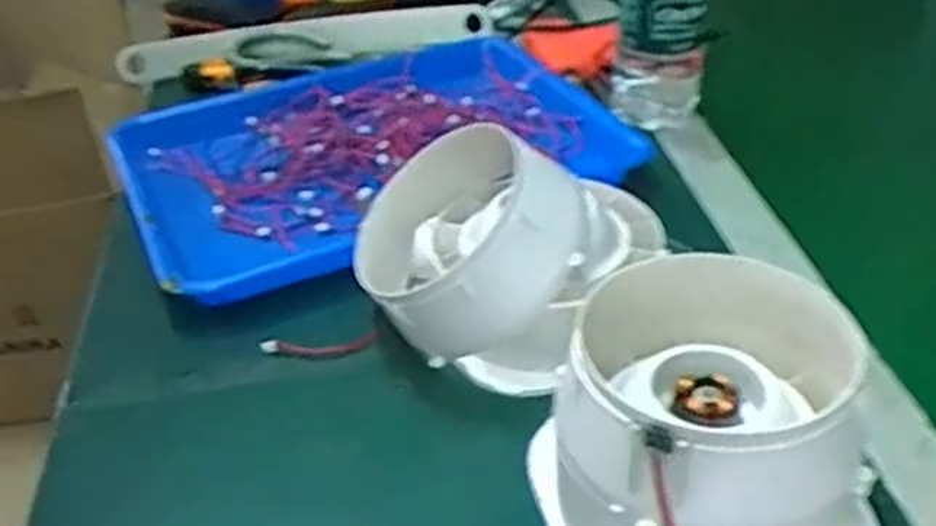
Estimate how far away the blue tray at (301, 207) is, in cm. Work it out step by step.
Edges: (151, 272), (634, 129)
Physical size ≈ 37.7 cm
Size in the image = √((634 - 151)² + (272 - 129)²) = 504 px
Focal length ≈ 970 px
Depth = focal length · physical size / size in the image = 970 · 37.7 / 504 = 72.6 cm
